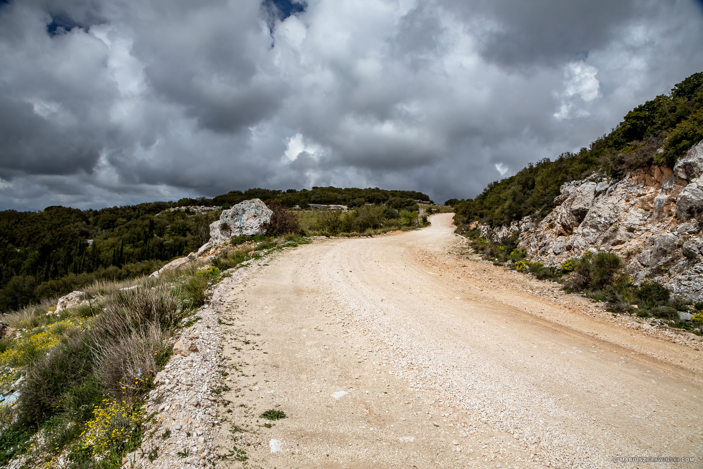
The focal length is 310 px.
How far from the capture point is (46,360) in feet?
16.3

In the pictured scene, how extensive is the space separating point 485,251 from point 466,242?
4.76 metres

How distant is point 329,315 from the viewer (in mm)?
7430

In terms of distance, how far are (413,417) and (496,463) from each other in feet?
3.29

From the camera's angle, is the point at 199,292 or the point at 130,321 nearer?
the point at 130,321

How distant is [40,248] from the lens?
52.8 m

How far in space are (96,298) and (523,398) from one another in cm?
1176

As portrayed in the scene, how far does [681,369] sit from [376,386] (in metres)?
5.06

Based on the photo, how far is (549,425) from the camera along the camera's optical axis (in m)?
3.65

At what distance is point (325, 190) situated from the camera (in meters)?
74.2

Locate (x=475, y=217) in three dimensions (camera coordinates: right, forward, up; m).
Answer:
(10.64, 26.17, 1.42)

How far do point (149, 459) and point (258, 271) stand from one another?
339 inches

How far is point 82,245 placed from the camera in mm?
51969

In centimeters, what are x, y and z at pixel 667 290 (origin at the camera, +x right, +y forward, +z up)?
(751, 727, -134)

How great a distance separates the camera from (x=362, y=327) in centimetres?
670

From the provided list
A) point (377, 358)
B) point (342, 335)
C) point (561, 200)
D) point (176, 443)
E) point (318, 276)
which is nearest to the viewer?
point (176, 443)

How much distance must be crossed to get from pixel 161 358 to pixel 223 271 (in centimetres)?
667

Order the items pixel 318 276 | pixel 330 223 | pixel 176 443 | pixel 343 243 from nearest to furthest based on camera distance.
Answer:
pixel 176 443
pixel 318 276
pixel 343 243
pixel 330 223

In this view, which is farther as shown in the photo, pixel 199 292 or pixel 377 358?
pixel 199 292

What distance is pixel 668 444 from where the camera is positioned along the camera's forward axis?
338cm

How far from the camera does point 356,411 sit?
3893mm

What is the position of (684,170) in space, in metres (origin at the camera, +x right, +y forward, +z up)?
(9.15, 8.41, 1.76)
